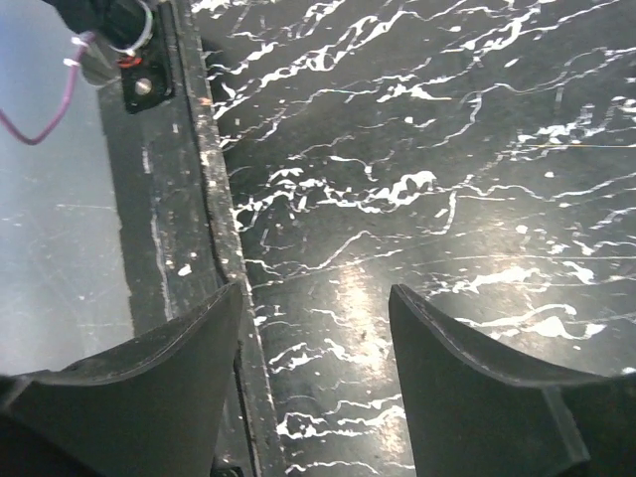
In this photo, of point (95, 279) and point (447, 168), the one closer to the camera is point (447, 168).
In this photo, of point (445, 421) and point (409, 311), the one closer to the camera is point (445, 421).
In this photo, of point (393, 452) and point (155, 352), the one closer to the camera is point (155, 352).
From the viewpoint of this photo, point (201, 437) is 0.101 meters away.
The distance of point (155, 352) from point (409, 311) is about 0.072 meters.
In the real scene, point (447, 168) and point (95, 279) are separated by 0.418 meters, point to point.
